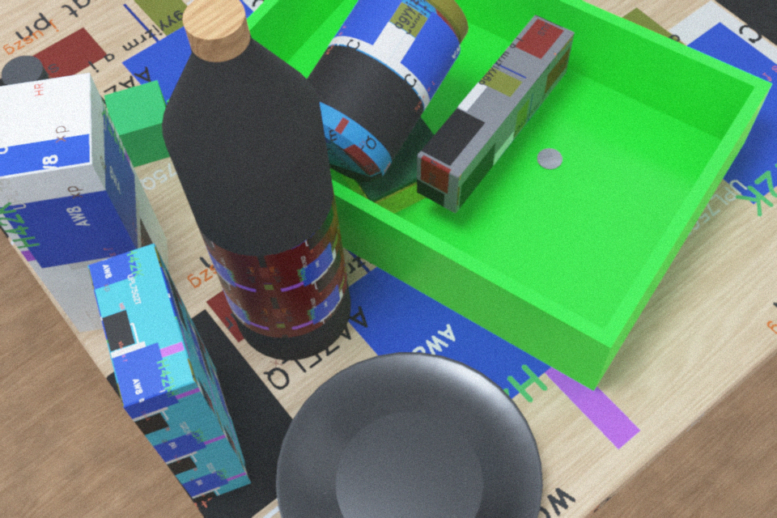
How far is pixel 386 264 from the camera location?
73.5cm

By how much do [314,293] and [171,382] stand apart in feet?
0.498

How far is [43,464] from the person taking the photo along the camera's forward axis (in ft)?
5.421

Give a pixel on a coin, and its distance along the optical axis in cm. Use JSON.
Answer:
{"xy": [549, 159], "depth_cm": 78.7}

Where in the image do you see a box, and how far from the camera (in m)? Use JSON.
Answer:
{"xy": [70, 188], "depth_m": 0.576}

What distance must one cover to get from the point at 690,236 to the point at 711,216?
0.026 meters

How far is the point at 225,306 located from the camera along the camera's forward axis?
737 millimetres

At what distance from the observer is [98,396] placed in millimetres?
1710

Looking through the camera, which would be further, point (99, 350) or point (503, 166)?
point (503, 166)

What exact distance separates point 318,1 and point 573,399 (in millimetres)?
410

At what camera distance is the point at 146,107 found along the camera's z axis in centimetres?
77.9

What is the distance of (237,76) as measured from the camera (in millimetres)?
480

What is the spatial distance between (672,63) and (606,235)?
146 mm

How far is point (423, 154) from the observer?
2.279 feet

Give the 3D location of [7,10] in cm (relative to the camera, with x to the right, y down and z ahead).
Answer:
(-35.4, -23.1, 89.9)

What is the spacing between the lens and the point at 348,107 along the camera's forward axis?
67.1 centimetres

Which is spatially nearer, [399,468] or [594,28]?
[399,468]

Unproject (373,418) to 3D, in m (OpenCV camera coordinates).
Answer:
(-0.011, 0.113, 0.683)

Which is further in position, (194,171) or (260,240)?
(260,240)
